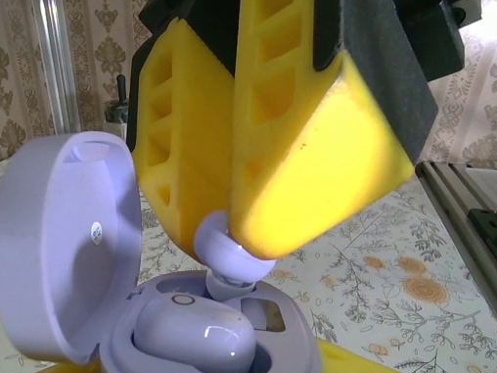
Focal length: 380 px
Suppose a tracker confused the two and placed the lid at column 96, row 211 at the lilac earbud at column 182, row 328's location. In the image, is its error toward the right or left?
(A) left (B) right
B

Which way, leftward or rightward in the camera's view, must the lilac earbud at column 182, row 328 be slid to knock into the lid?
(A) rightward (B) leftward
B

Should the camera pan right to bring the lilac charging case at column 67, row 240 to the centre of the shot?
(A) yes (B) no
B

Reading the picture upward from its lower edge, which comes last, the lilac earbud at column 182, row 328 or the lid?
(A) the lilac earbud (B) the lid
B

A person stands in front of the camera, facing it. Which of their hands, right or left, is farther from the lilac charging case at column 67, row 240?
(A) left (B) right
A

